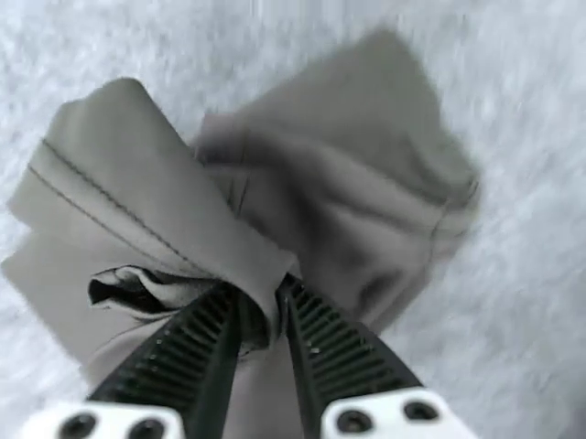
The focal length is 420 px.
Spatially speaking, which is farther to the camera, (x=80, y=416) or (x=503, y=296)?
(x=503, y=296)

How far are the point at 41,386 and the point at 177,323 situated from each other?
15.0 centimetres

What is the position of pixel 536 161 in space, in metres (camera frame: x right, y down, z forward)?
(0.119, -0.025, 0.196)

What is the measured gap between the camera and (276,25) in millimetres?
180

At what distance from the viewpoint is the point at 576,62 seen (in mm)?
189

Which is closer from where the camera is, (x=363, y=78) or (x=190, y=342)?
(x=190, y=342)

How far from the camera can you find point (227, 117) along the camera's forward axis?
0.185 metres

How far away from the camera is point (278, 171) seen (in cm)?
18.4

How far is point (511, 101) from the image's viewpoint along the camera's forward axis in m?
0.190

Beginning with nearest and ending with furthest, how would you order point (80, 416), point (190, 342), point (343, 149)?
point (80, 416) < point (190, 342) < point (343, 149)

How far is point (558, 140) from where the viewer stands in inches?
7.67

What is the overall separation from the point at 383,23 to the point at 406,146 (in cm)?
5.5

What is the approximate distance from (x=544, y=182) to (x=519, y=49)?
2.45 inches

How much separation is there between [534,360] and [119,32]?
0.250m

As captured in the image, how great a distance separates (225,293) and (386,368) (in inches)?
1.92

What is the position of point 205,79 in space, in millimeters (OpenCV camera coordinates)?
(-34, -59, 183)

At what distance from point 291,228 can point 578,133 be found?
5.56 inches

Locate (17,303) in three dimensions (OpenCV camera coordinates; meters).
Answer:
(-0.129, 0.043, 0.204)

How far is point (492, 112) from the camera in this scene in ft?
0.626

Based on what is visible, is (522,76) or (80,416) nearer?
(80,416)

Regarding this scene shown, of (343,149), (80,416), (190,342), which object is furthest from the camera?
(343,149)

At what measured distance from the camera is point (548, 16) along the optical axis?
0.606 ft

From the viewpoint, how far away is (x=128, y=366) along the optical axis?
86mm
